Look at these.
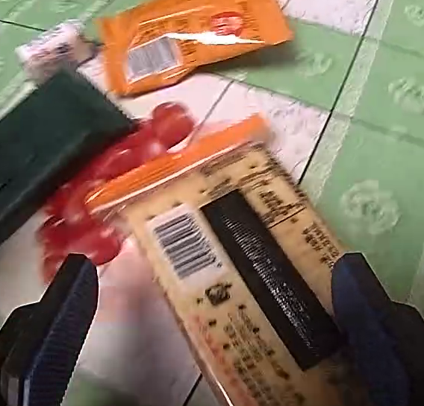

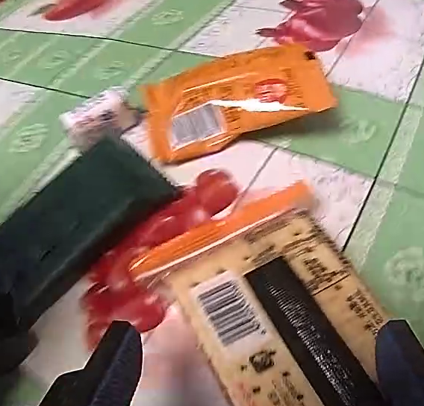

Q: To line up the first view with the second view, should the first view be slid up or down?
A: down
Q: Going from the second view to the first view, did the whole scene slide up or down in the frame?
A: up
